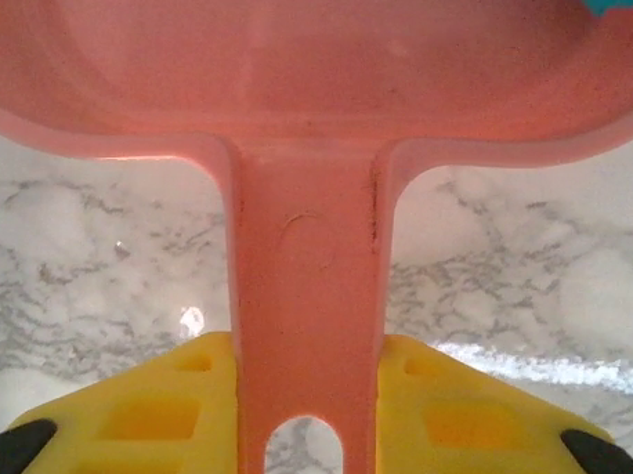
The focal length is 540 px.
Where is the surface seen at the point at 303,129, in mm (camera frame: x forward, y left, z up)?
(113, 3, 23)

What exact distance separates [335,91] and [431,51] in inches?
0.86

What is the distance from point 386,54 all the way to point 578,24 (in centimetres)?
3.9

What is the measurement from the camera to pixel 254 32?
11.1 centimetres

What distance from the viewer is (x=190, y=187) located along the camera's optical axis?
0.411 ft

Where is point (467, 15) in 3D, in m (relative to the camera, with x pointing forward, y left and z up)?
(0.109, -0.031, 0.046)

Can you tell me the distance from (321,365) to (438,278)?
0.150 feet

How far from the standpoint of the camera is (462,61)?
11.1cm

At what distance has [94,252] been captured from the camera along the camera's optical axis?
5.16 inches

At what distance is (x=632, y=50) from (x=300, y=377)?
0.270 ft

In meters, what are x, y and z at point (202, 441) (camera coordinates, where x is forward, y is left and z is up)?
(0.065, 0.013, -0.024)

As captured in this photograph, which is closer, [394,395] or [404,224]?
[394,395]

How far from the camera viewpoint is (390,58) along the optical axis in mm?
112

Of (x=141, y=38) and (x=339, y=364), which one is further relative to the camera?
(x=141, y=38)

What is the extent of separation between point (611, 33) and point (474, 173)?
1.48 inches

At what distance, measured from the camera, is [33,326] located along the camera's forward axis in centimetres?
13.8

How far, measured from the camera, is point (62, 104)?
0.344 ft

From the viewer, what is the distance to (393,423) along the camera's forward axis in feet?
0.230

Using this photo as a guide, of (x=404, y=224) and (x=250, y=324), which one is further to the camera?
(x=404, y=224)

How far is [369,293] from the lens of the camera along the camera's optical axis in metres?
0.089

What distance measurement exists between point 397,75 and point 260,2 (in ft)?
0.107
